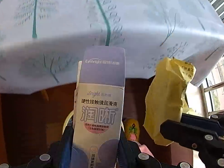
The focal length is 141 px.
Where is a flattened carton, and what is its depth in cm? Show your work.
Position in the image: (98, 119)
Edge pixels: (73, 115), (121, 120)
Span in pixels = √((121 − 73)² + (120 − 115)²) = 48 px
Actual span ≈ 3.6 cm
Depth = focal length × actual span / span in pixels = 141 × 3.6 / 48 = 10.6 cm
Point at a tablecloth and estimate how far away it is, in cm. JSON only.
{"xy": [63, 35], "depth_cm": 14.6}
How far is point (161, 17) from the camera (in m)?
0.17
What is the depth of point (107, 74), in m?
0.10
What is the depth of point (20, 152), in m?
0.72
